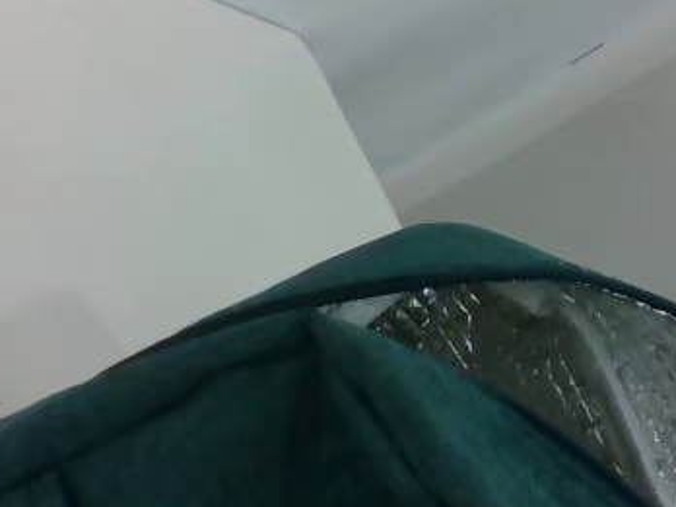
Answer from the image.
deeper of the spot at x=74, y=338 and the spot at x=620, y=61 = spot at x=620, y=61
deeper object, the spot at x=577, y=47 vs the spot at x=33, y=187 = spot at x=577, y=47
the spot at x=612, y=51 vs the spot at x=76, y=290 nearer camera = spot at x=76, y=290
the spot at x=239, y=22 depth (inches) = 28.9
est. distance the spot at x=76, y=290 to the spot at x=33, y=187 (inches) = 1.7
